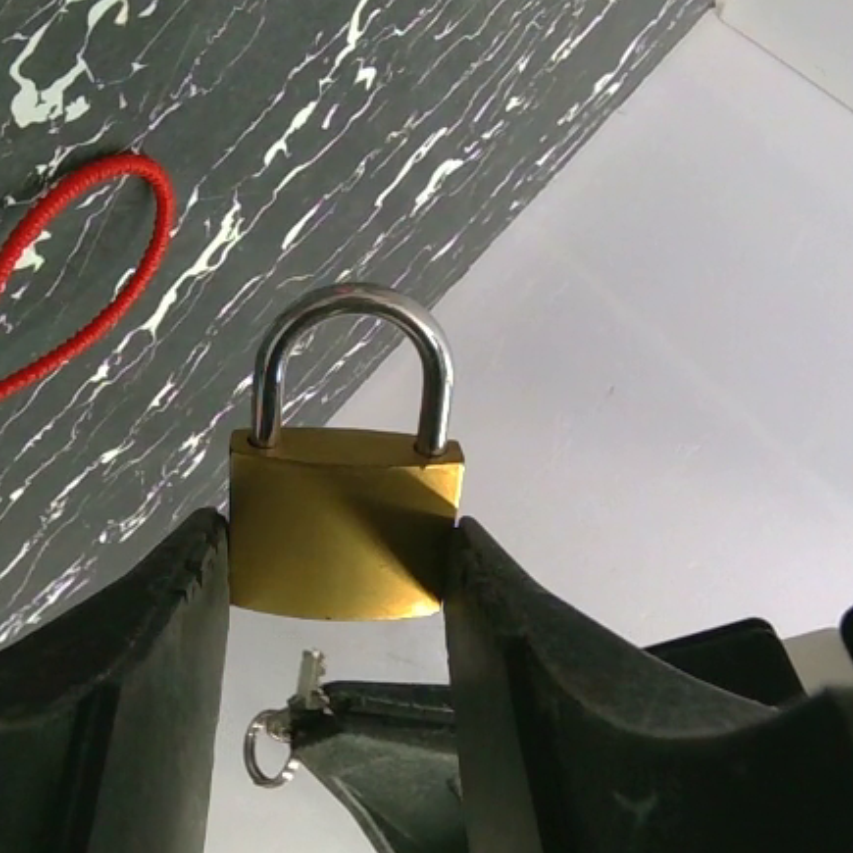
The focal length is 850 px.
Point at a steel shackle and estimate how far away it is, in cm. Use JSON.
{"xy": [350, 299], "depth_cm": 12.1}
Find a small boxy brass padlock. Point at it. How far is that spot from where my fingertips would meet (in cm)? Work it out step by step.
Where the fingertips would meet: at (336, 527), depth ≈ 14.9 cm
Small boxy brass padlock: at (344, 495), depth ≈ 13.3 cm
Ahead = object depth - fingertip depth = 13.3 - 14.9 = -1.6 cm
Right of the fingertips ≈ 0.2 cm
Down from the fingertips ≈ -0.7 cm
Straight-line distance = sqrt(ahead^2 + right^2 + down^2) = sqrt((-1.6)^2 + 0.2^2 + (-0.7)^2) = 1.8 cm
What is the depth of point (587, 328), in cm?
73.2
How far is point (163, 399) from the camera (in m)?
0.407
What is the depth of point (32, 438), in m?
0.332
